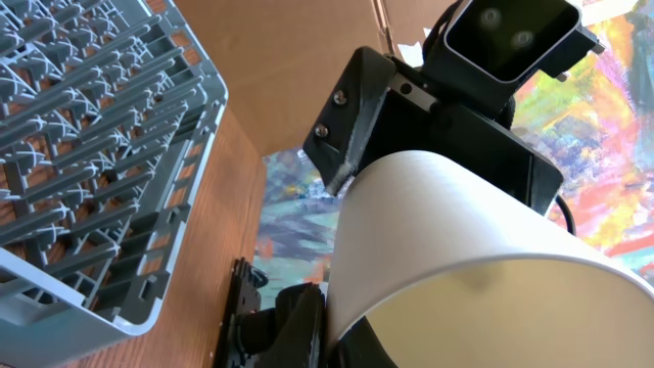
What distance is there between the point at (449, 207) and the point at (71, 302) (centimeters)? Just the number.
26.6
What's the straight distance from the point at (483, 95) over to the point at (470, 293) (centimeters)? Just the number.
10.7
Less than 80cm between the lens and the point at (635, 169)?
no
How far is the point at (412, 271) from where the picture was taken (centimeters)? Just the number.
6.5
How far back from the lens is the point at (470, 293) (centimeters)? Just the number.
12.1
